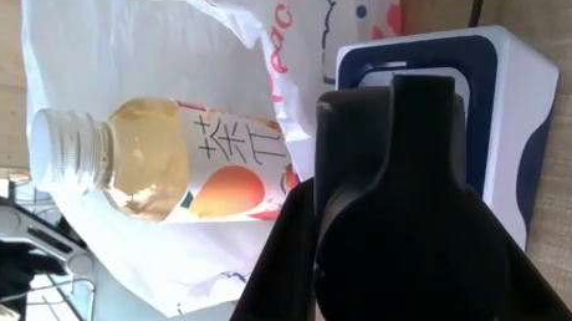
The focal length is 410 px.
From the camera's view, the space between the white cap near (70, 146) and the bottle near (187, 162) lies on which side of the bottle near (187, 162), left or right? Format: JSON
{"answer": "left"}
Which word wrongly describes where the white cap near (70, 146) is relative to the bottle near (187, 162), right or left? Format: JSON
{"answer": "right"}
